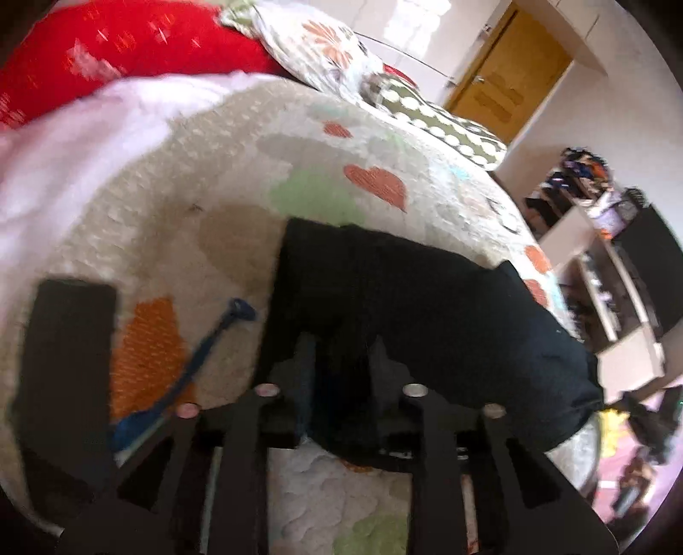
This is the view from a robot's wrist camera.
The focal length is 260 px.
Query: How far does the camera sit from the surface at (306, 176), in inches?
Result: Roughly 10.8 inches.
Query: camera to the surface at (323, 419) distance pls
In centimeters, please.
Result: The depth is 12.1 centimeters.
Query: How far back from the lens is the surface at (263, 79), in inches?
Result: It's 17.1 inches away.
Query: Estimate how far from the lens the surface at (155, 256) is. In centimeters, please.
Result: Close to 15.2 centimeters.
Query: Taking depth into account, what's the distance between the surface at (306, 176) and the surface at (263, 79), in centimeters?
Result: Straight line: 38.3 centimeters.
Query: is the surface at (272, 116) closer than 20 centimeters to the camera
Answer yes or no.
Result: No
